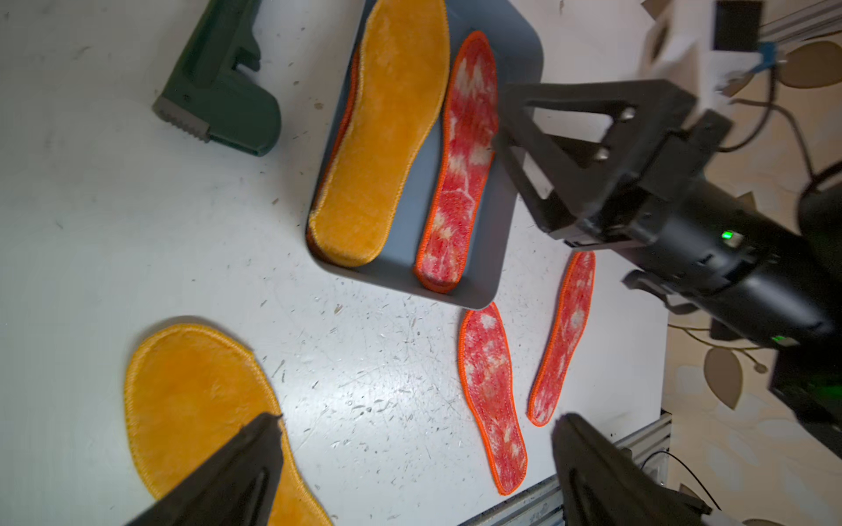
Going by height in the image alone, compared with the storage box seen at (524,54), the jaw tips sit lower.
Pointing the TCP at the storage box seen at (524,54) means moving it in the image up.
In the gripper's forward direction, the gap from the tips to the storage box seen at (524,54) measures 0.309 m.
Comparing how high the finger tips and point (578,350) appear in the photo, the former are lower.
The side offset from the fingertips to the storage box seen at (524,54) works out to 0.112 m to the right.
